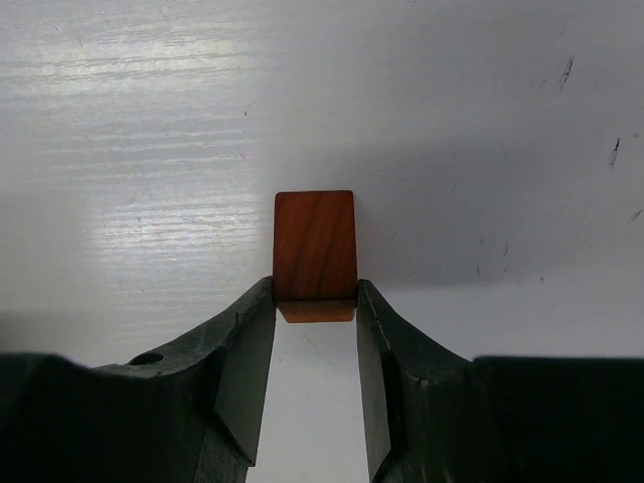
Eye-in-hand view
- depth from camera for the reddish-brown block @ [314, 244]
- 14.1 cm
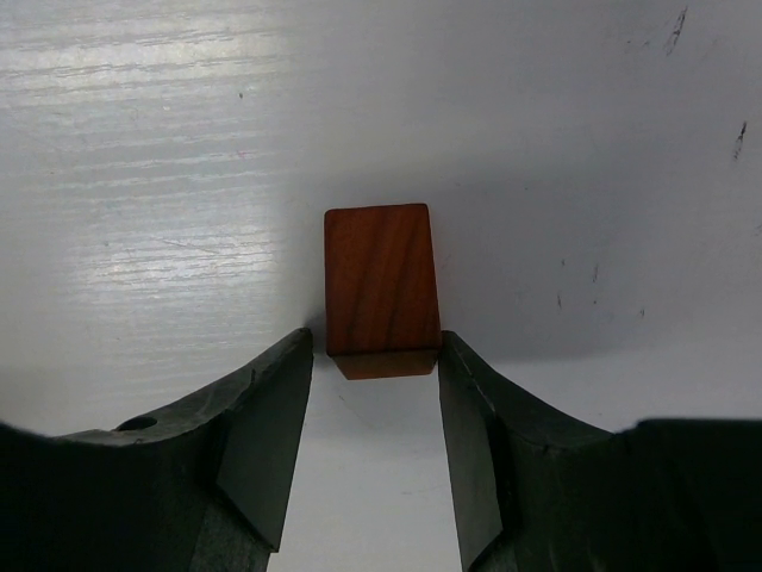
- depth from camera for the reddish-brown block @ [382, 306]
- 12.9 cm
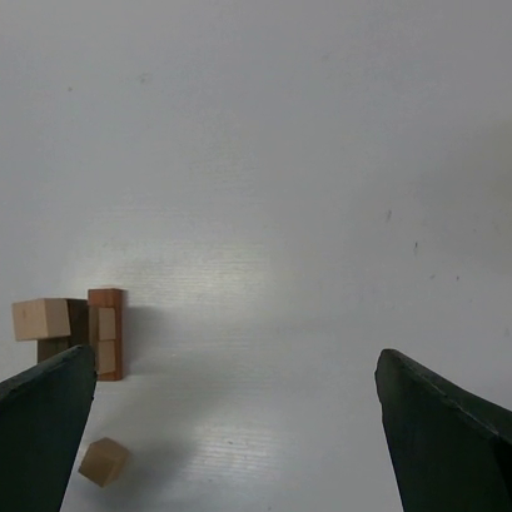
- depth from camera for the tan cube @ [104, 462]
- 45.6 cm
